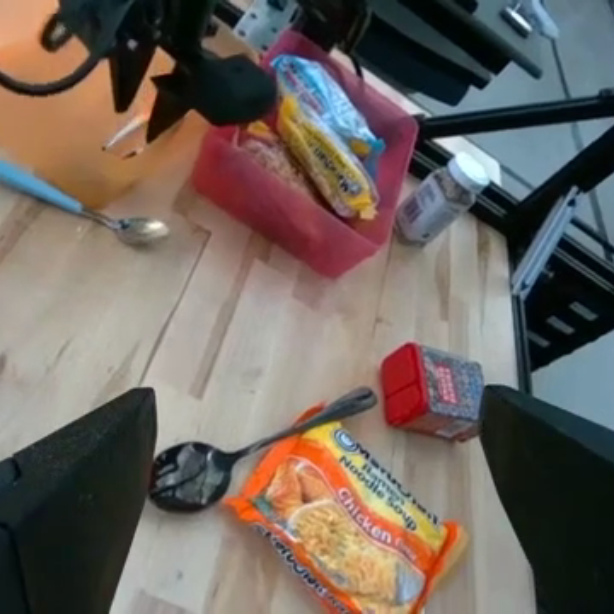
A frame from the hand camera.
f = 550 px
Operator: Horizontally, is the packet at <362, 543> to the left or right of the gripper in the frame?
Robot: right
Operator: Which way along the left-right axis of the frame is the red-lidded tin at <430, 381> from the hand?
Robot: right
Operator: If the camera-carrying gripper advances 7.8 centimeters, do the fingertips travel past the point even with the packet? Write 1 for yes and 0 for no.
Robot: 0
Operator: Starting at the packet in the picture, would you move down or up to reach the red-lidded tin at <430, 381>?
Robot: up
